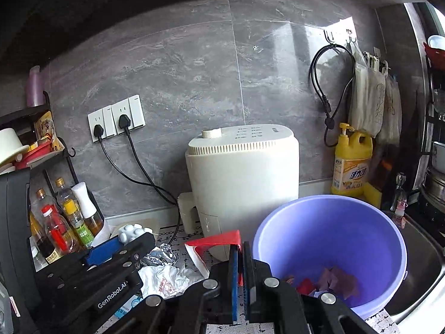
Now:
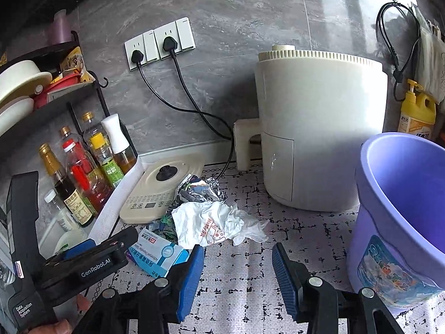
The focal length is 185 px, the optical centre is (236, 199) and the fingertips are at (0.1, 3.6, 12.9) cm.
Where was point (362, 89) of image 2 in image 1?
[271, 170]
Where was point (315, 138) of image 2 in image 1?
[235, 213]
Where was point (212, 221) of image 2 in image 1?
[166, 280]
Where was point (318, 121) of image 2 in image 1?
[237, 200]
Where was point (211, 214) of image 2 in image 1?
[164, 274]
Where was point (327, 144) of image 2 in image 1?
[246, 217]
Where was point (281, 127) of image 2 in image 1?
[209, 206]
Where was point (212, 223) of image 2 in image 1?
[166, 281]
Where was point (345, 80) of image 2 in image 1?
[256, 165]
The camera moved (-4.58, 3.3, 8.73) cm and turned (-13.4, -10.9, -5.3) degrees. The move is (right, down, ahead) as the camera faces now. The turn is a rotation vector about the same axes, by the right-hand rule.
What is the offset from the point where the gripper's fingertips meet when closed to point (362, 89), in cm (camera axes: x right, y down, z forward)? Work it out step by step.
In image 1: (271, 170)
Lens distortion: too large to triangulate
Estimated depth ≈ 15.0 cm
Right of the camera ≈ 14.9 cm
Down from the camera ≈ -13.0 cm
From the fingertips = (right, down, depth) - fingertips = (14.9, -13.0, 15.0) - (0.1, 3.6, 12.9) = (14.8, -16.6, 2.1) cm
Between the fingers? no
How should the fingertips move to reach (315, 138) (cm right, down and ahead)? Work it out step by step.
In image 1: (235, 213)
Lens distortion: too large to triangulate
Estimated depth ≈ 21.3 cm
Right of the camera ≈ 10.1 cm
Down from the camera ≈ -7.8 cm
From the fingertips = (right, down, depth) - fingertips = (10.1, -7.8, 21.3) - (0.1, 3.6, 12.9) = (10.0, -11.4, 8.4) cm
Between the fingers? no
